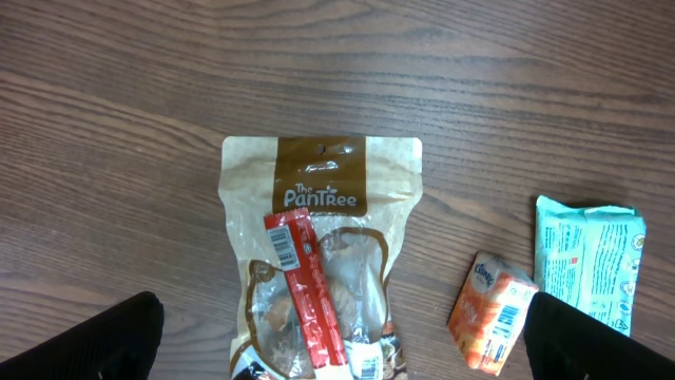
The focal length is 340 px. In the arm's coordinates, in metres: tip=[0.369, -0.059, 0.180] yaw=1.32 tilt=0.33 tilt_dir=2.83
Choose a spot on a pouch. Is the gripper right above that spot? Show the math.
Pouch: at (322, 179)
Spot straight below the gripper: (333, 208)
Offset right in the image ≈ -0.008 m
Offset up in the image ≈ 0.020 m
Image right, in the arm's axes = (cos(yaw), sin(yaw)) = (cos(1.32), sin(1.32)) = (0.248, 0.969)
Image up, in the arm's axes = (-sin(yaw), cos(yaw)) = (-0.969, 0.248)
Move = offset right × image right + offset up × image up = -0.008 × (0.248, 0.969) + 0.020 × (-0.969, 0.248) = (-0.021, -0.003) m
Target = tip + move = (0.369, -0.059) + (-0.021, -0.003) = (0.348, -0.062) m
Distance to move = √((-0.021)² + (-0.003)²) = 0.021 m
Lined up (within 0.02 m)? 0.021 ≥ 0.02, so no
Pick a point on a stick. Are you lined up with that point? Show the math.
Stick: at (306, 285)
Spot straight below the gripper: (333, 208)
Offset right in the image ≈ -0.020 m
Offset up in the image ≈ -0.057 m
Image right, in the arm's axes = (cos(yaw), sin(yaw)) = (cos(1.32), sin(1.32)) = (0.248, 0.969)
Image up, in the arm's axes = (-sin(yaw), cos(yaw)) = (-0.969, 0.248)
Move = offset right × image right + offset up × image up = -0.020 × (0.248, 0.969) + (-0.057) × (-0.969, 0.248) = (0.050, -0.034) m
Target = tip + move = (0.369, -0.059) + (0.050, -0.034) = (0.419, -0.093) m
Distance to move = √(0.050² + (-0.034)²) = 0.060 m
Lined up (within 0.02 m)? 0.060 ≥ 0.02, so no
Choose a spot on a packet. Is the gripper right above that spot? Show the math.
Packet: at (585, 264)
Spot straight below the gripper: (333, 208)
Offset right in the image ≈ 0.196 m
Offset up in the image ≈ -0.044 m
Image right, in the arm's axes = (cos(yaw), sin(yaw)) = (cos(1.32), sin(1.32)) = (0.248, 0.969)
Image up, in the arm's axes = (-sin(yaw), cos(yaw)) = (-0.969, 0.248)
Move = offset right × image right + offset up × image up = 0.196 × (0.248, 0.969) + (-0.044) × (-0.969, 0.248) = (0.091, 0.179) m
Target = tip + move = (0.369, -0.059) + (0.091, 0.179) = (0.460, 0.120) m
Distance to move = √(0.091² + 0.179²) = 0.201 m
Lined up (within 0.02 m)? 0.201 ≥ 0.02, so no
